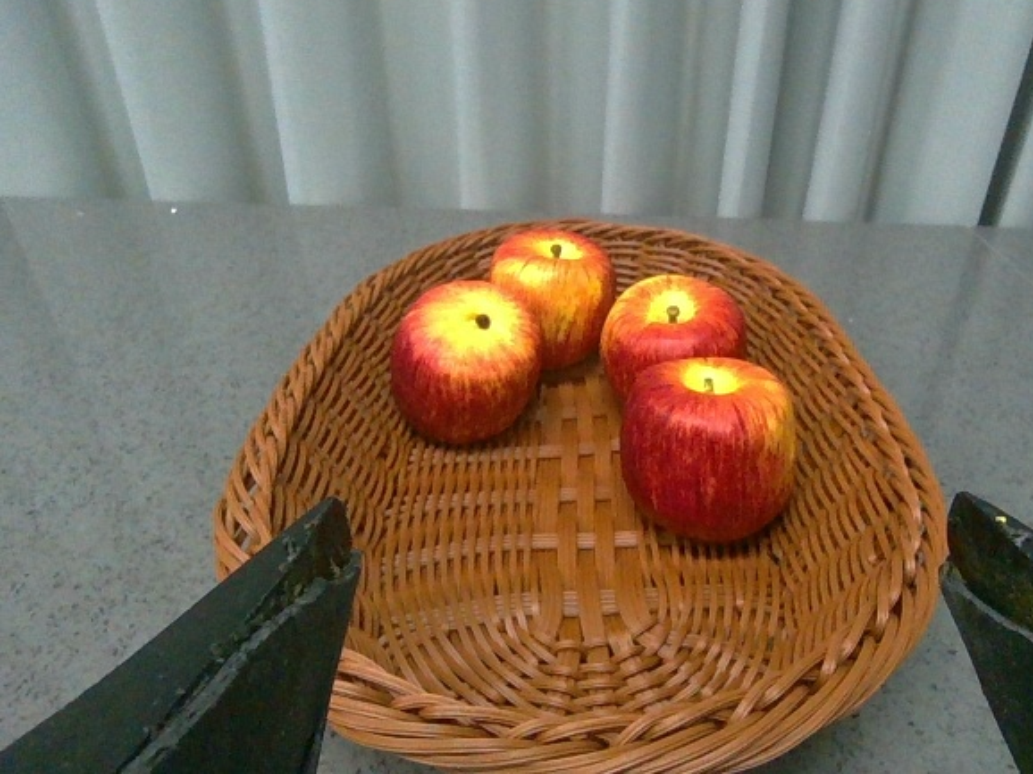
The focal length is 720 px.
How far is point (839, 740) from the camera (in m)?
0.226
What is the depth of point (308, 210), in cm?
66.3
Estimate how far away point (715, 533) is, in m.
0.265
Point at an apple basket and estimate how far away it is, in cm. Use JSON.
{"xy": [538, 631], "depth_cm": 24.8}
